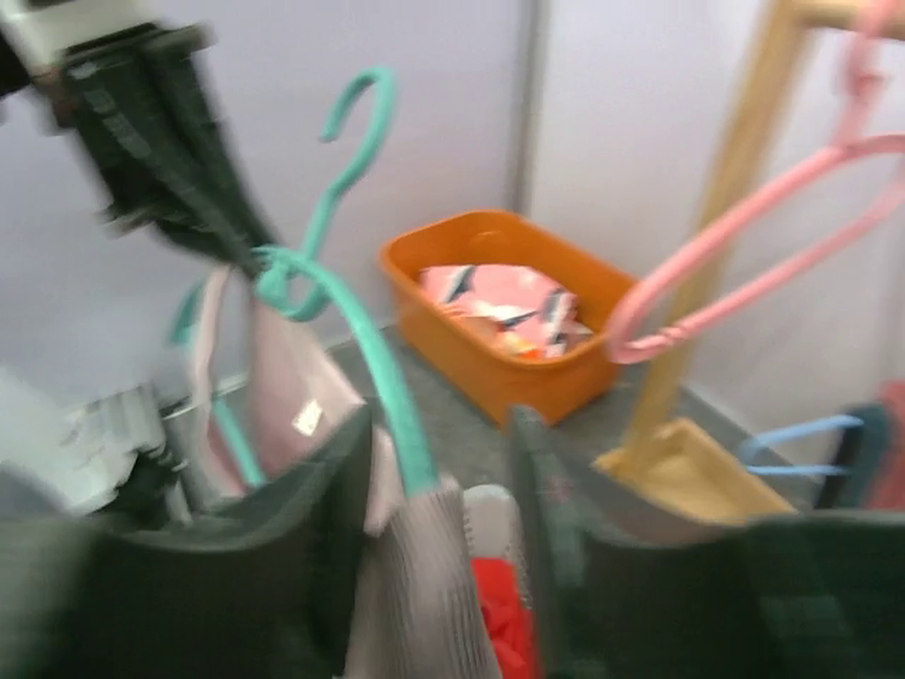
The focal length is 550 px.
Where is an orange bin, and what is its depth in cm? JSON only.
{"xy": [495, 378], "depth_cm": 72.4}
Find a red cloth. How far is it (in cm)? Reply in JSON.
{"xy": [506, 618], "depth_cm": 50.6}
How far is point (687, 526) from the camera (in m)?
0.07
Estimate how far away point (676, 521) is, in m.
0.07
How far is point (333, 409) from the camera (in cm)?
22.6
